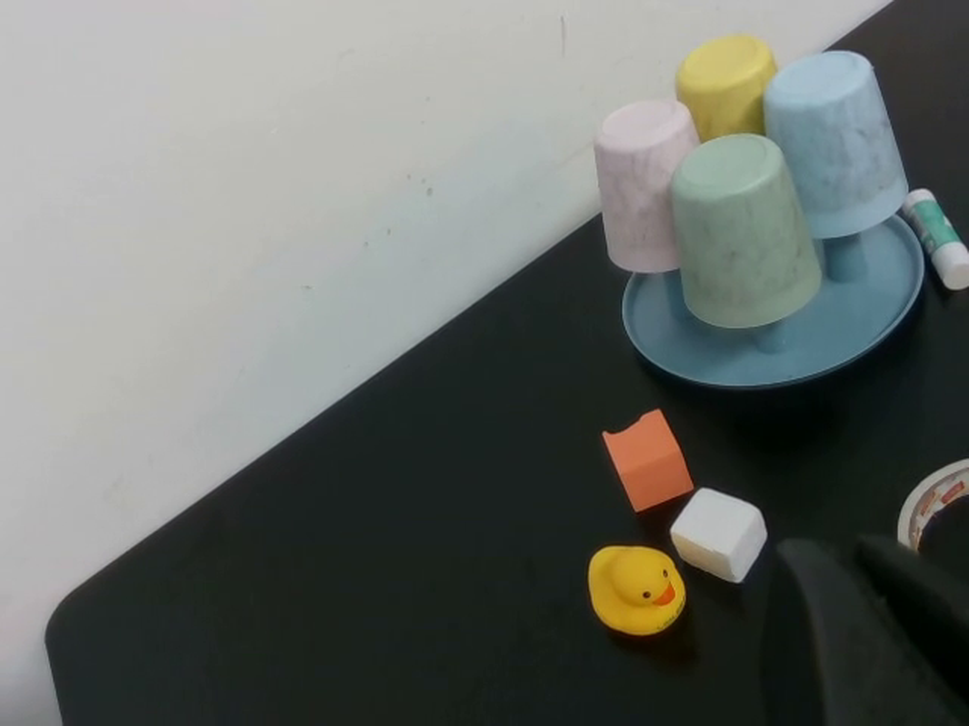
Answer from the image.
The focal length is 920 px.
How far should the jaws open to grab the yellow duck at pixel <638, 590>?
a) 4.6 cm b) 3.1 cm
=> a) 4.6 cm
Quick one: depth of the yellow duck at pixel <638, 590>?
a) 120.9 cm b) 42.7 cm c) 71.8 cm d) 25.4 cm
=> b) 42.7 cm
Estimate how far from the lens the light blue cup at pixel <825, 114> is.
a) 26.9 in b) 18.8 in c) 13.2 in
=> b) 18.8 in
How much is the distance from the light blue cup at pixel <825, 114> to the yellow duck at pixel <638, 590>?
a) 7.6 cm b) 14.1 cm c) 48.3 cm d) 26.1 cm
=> d) 26.1 cm
